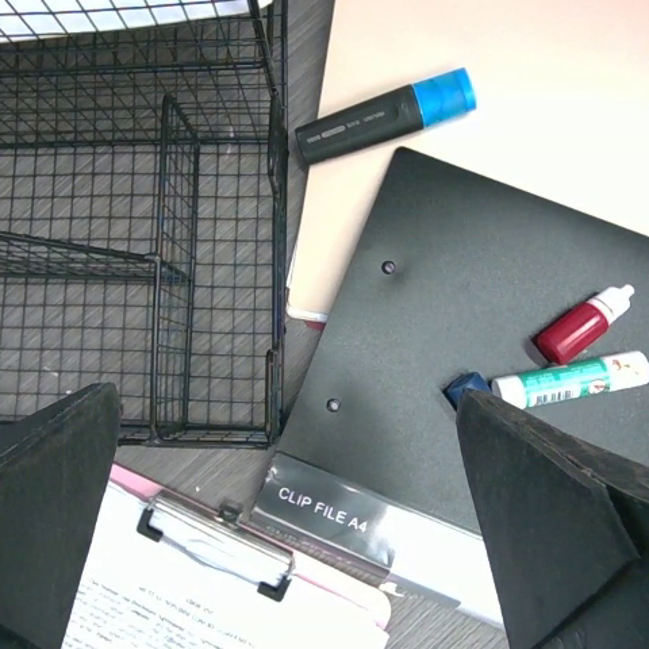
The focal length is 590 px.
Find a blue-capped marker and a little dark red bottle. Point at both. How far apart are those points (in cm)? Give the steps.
Blue-capped marker: at (409, 108), depth: about 33.8 cm
Little dark red bottle: at (576, 330), depth: about 32.0 cm
Offset across the image: about 15.6 cm
Depth offset = 33.8 - 32.0 = 1.8 cm
Distance = sqrt(offset across the image^2 + depth offset^2) = sqrt(15.6^2 + 1.8^2) = 15.7 cm
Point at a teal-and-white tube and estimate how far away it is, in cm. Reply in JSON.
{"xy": [613, 372], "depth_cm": 31.6}
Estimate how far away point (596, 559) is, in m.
0.081
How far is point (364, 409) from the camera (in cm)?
33.9
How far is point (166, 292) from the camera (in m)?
0.370
